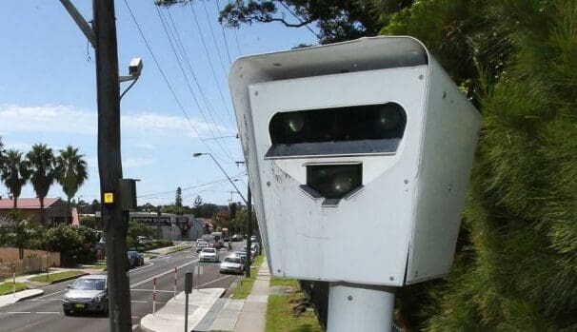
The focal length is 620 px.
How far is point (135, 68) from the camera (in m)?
11.047
